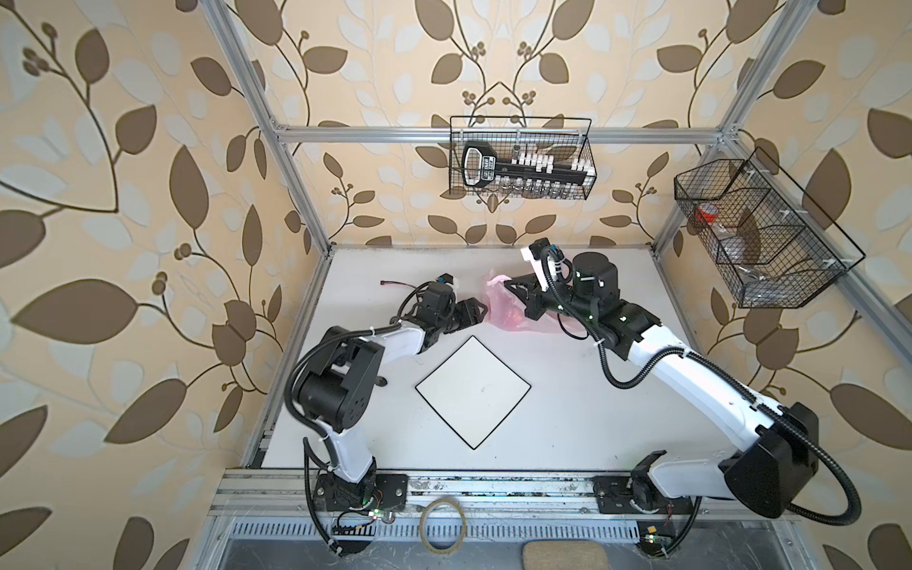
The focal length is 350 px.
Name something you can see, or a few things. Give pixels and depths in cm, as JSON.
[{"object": "black wire back basket", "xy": [496, 158], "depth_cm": 84.0}, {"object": "black wire side basket", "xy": [773, 246], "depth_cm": 74.3}]
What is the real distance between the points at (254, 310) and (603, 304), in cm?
82.8
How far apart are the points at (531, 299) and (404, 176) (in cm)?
62.3
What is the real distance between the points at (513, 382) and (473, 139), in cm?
64.5
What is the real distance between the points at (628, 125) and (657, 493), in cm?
85.9
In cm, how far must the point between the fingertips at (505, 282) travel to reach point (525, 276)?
5.3
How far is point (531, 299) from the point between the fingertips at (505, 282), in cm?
10.7
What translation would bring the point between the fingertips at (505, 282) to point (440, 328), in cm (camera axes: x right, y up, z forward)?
-13.9, -10.1, 2.4
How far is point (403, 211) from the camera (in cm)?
115.6
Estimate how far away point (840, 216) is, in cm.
65.4
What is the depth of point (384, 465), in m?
0.801
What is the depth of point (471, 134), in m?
0.919
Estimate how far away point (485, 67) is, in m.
0.826
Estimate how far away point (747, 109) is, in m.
0.860
